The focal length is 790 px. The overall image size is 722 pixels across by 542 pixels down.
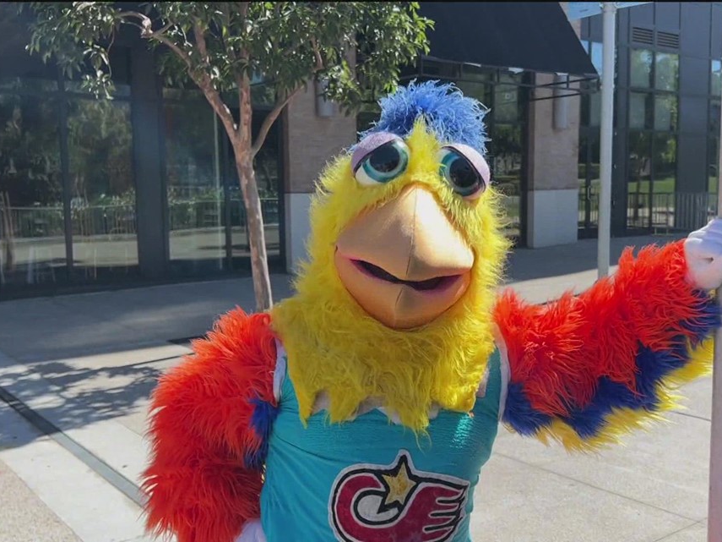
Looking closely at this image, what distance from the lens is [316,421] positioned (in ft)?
6.23

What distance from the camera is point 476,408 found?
198 cm

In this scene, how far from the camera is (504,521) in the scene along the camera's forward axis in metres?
3.84

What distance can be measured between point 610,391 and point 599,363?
9cm

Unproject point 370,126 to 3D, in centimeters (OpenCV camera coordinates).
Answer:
(3, -47, 260)

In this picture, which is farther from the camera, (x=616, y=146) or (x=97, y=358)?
(x=616, y=146)

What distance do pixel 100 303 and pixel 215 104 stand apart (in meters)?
4.96

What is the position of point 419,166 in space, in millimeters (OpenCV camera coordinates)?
(139, -248, 1883)

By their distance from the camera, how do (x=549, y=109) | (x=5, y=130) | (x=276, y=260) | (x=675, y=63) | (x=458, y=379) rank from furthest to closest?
(x=675, y=63)
(x=549, y=109)
(x=276, y=260)
(x=5, y=130)
(x=458, y=379)

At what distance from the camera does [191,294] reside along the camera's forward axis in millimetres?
11599

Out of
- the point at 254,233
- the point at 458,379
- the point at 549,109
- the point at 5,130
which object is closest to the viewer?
the point at 458,379

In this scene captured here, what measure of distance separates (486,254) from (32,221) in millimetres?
10918

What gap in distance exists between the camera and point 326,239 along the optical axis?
200 cm

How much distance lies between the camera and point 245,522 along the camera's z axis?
211cm

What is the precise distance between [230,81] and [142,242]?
5.89 metres

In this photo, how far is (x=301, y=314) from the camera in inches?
79.1

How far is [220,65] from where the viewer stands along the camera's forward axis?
7.16 metres

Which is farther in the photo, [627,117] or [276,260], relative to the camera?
[627,117]

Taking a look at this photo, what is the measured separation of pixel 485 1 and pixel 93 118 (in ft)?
23.7

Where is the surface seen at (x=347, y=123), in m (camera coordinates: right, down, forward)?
(-0.23, -2.54, 13.63)

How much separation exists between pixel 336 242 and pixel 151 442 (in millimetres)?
832

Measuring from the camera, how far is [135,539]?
3.83 meters

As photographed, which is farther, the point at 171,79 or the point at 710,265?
the point at 171,79
